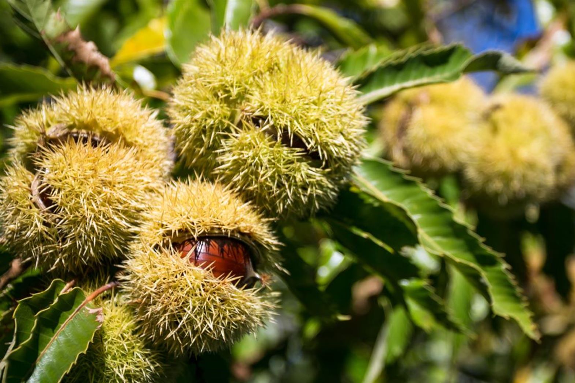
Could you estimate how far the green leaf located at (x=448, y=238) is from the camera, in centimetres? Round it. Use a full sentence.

The green leaf located at (x=448, y=238) appears at a camera distance of 31 centimetres.

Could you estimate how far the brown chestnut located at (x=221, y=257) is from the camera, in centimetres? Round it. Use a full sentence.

The brown chestnut located at (x=221, y=257) appears at a camera distance of 26 centimetres.

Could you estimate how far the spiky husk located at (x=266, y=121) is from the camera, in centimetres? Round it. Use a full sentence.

The spiky husk located at (x=266, y=121) appears at a camera distance of 27 centimetres.

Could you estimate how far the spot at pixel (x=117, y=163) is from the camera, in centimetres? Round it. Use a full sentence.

The spot at pixel (x=117, y=163) appears at a camera distance of 27 centimetres.

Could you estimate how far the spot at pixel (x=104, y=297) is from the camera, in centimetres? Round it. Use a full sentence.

The spot at pixel (x=104, y=297) appears at a camera distance of 27 centimetres.

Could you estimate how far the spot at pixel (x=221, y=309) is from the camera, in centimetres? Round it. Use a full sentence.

The spot at pixel (x=221, y=309) appears at a camera distance of 26 centimetres.

